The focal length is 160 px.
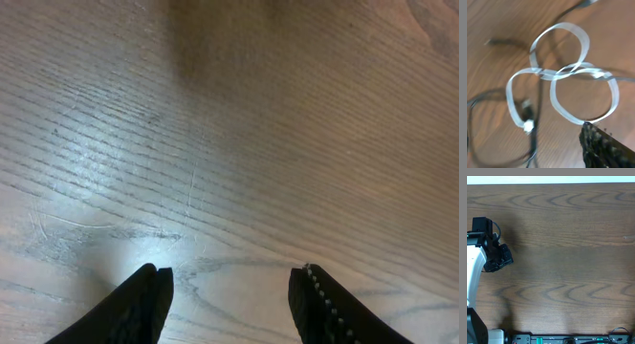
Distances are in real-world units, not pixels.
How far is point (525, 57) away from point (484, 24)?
0.128m

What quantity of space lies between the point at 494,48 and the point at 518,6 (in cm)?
11.3

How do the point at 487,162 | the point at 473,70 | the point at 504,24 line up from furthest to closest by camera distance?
1. the point at 504,24
2. the point at 473,70
3. the point at 487,162

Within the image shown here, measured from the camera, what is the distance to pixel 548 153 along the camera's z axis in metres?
0.296

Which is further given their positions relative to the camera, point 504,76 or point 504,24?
point 504,24

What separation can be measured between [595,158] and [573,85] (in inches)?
9.52

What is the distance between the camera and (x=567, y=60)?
0.330 m

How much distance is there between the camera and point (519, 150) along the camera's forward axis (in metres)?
0.296

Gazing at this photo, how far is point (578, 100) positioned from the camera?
1.037 feet

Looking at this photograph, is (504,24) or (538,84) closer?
(538,84)

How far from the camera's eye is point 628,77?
32.6cm

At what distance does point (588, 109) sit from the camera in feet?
1.028

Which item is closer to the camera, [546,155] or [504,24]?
[546,155]

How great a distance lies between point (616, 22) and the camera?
34.8 centimetres

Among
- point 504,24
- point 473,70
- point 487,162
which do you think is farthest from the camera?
point 504,24

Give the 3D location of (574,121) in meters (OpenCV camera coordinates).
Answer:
(0.041, 0.069, 0.308)

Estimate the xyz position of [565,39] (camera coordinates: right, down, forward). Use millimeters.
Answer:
(27, -93, 339)

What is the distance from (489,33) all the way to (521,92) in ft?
0.510

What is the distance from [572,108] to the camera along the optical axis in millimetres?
313

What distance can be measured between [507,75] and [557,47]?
0.118m

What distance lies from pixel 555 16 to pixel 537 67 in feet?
0.386

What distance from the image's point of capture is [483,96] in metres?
0.313

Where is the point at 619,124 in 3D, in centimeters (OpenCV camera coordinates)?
(11.9, 7.1, 31.0)
